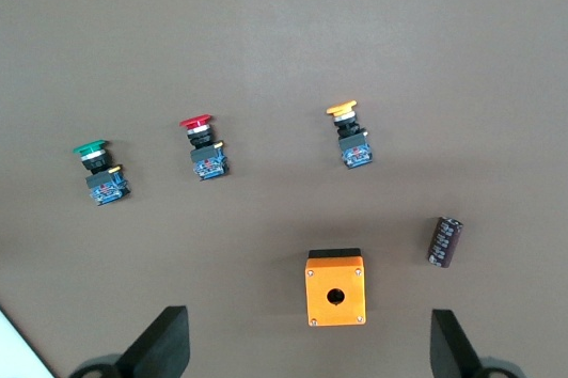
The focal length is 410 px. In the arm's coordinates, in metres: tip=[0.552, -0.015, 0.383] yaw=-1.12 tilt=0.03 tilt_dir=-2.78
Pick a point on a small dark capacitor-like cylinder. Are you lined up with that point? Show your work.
Small dark capacitor-like cylinder: pixel (448, 229)
Going straight down, the gripper lands at: (330, 173)
Offset right in the picture ≈ 0.153 m
Offset up in the picture ≈ -0.073 m
Picture right, in the arm's axes = (cos(yaw), sin(yaw)) = (cos(-1.12), sin(-1.12)) = (0.436, -0.900)
Picture up, in the arm's axes = (-sin(yaw), cos(yaw)) = (0.900, 0.436)
Move = offset right × picture right + offset up × picture up = 0.153 × (0.436, -0.900) + (-0.073) × (0.900, 0.436) = (0.001, -0.170) m
Target = tip + move = (0.552, -0.015) + (0.001, -0.170) = (0.553, -0.185) m
Length of the move = √(0.001² + (-0.170)²) = 0.170 m
Lined up (within 0.02 m)? 0.170 ≥ 0.02, so no
